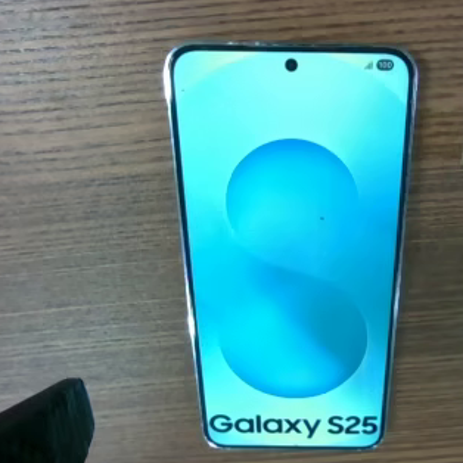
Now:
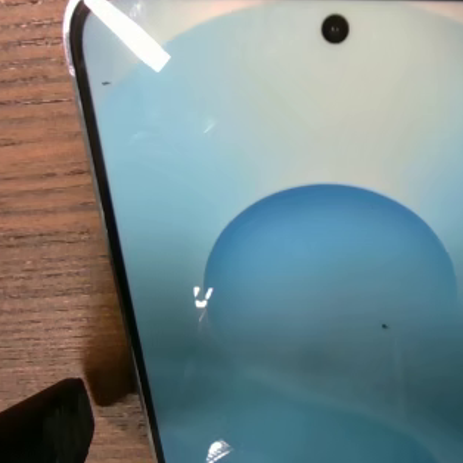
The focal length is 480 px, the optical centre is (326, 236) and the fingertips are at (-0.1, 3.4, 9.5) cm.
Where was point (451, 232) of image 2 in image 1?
[352, 162]
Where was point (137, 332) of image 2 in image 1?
[185, 233]
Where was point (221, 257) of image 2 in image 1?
[235, 182]
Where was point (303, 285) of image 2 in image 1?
[279, 199]
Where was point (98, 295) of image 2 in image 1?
[161, 213]
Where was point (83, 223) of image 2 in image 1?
[157, 169]
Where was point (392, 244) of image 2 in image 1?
[323, 169]
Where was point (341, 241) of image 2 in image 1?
[297, 171]
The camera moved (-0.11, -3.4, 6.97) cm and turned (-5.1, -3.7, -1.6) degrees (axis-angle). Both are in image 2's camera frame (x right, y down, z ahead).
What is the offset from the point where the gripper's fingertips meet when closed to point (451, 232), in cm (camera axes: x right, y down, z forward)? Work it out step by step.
Match in image 1: (352, 162)
Lens distortion: small
Corrected for the turn = (352, 162) rotated by (5.1, 3.7, 1.6) degrees = (387, 118)
Parallax in y = 118 - 232 = -114 px
Pixels from centre = 118 - 236 = -118 px
Depth = (focal length · move down - pixels from centre · move ahead) / parallax = (480 · (-3.4) - (-118) · 6.97) / (-114) = (-1632 - (-822.46)) / (-114) = -809.54 / (-114) = 7.1 cm
Right of the camera = (x - centre x) · depth / focal length = (451 - 326) · 7.1 / 480 = 1.8 cm
Down from the camera = (y - centre y) · depth / focal length = (232 - 236) · 7.1 / 480 = -0.1 cm
Offset = (right, down, depth) - fingertips = (1.8, -0.1, 7.1) - (-0.1, 3.4, 9.5) = (1.9, -3.5, -2.4) cm
Between the fingers? no
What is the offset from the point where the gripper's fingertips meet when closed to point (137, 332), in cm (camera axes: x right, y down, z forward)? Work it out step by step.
Match in image 1: (185, 233)
Lens distortion: small
Corrected for the turn = (185, 233) rotated by (5.1, 3.7, 1.6) degrees = (218, 187)
Parallax in y = 187 - 332 = -145 px
Pixels from centre = 187 - 236 = -49 px
Depth = (focal length · move down - pixels from centre · move ahead) / parallax = (480 · (-3.4) - (-49) · 6.97) / (-145) = (-1632 - (-341.53)) / (-145) = -1290.47 / (-145) = 8.9 cm
Right of the camera = (x - centre x) · depth / focal length = (137 - 326) · 8.9 / 480 = -3.5 cm
Down from the camera = (y - centre y) · depth / focal length = (332 - 236) · 8.9 / 480 = 1.8 cm
Offset = (right, down, depth) - fingertips = (-3.5, 1.8, 8.9) - (-0.1, 3.4, 9.5) = (-3.4, -1.6, -0.6) cm
Between the fingers? maybe
